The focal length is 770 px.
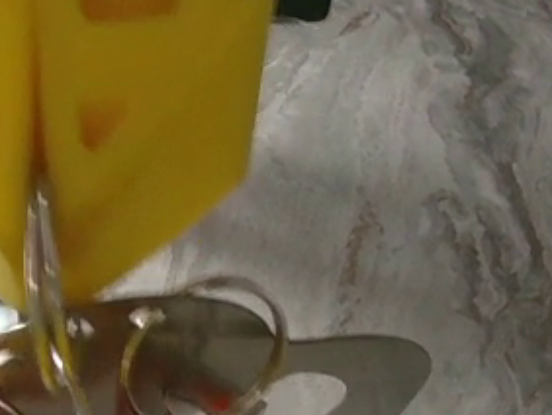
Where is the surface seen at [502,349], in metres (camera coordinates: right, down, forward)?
(0.137, 0.088, 0.488)

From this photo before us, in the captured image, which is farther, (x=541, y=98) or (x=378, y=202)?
(x=541, y=98)

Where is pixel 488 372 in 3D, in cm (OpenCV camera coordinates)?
(12.6, 10.0, 47.6)

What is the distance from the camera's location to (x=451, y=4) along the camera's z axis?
70.0 centimetres

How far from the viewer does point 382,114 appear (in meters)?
0.60

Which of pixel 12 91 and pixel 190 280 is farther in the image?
pixel 190 280

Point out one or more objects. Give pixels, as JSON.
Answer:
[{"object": "keyring", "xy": [44, 259]}]

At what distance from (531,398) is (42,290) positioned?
44.6 cm

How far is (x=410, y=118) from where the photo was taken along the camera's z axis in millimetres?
602

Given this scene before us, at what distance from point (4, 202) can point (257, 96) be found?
0.03 meters

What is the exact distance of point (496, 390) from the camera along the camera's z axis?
47.0 cm

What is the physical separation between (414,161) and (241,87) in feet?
1.65

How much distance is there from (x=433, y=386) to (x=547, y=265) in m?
0.13

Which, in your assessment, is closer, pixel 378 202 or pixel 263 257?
pixel 263 257

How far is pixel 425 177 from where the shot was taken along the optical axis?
1.859 ft

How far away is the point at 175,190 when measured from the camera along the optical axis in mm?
83

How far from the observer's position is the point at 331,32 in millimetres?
651

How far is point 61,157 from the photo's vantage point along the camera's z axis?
2.80 inches
